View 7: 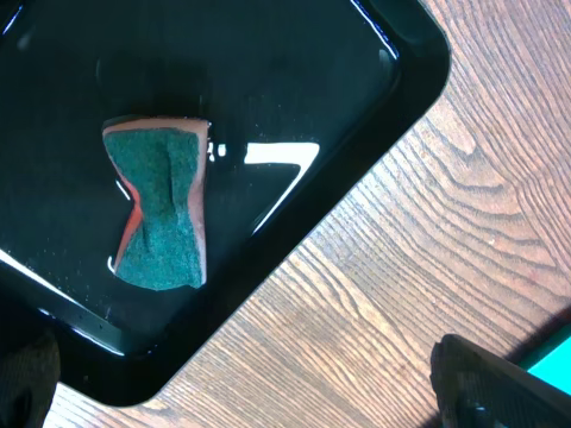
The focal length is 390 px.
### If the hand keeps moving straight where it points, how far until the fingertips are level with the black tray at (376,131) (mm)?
144 millimetres

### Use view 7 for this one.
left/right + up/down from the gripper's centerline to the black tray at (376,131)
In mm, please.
right 73 millimetres, then up 19 millimetres

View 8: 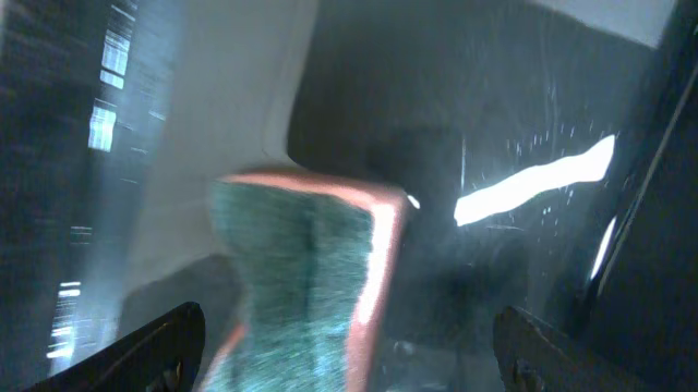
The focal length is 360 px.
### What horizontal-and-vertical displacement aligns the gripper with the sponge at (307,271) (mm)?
left 11 millimetres, then up 12 millimetres

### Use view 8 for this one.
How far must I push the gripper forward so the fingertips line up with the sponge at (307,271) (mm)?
7 millimetres

